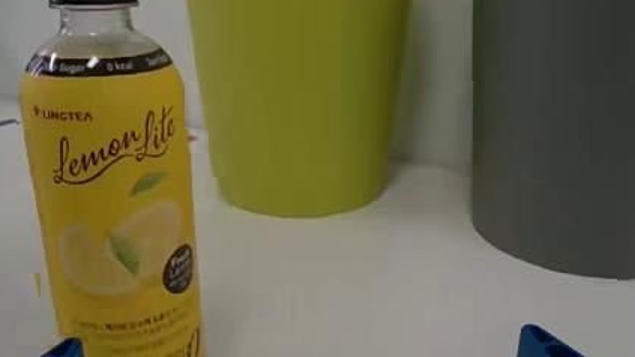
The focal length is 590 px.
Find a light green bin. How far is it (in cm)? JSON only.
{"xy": [302, 65], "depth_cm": 43.3}
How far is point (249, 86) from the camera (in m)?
0.447
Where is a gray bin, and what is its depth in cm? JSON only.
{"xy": [574, 87], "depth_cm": 35.1}
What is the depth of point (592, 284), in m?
0.383
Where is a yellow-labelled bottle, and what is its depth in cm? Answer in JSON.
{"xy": [114, 191], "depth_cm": 21.8}
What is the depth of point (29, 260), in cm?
41.8
